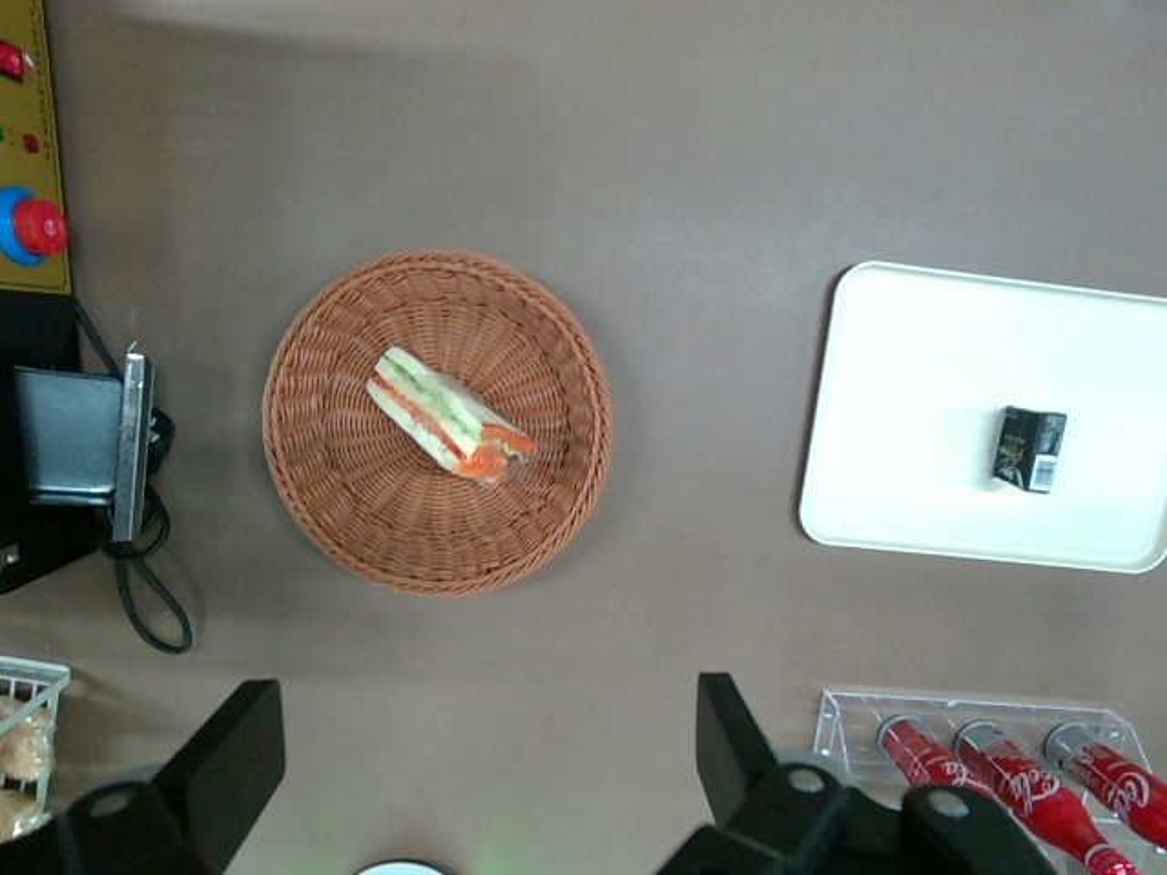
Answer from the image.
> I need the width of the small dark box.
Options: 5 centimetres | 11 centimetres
5 centimetres
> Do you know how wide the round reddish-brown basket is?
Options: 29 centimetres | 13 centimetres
29 centimetres
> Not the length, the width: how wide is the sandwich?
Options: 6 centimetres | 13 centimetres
6 centimetres
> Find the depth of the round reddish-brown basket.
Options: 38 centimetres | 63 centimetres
63 centimetres
